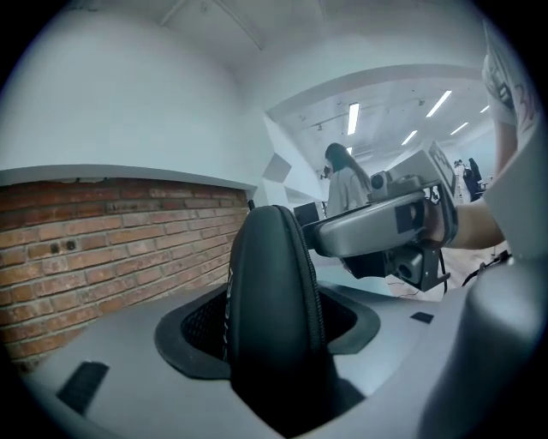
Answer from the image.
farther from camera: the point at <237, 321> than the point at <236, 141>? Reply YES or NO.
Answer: NO.
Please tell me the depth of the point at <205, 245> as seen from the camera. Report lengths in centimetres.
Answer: 63.9cm.
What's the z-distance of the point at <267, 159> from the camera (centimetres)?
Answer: 96.1cm.
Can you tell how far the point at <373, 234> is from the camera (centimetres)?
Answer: 6.6cm.
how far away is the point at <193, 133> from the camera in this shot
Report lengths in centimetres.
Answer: 55.3cm.
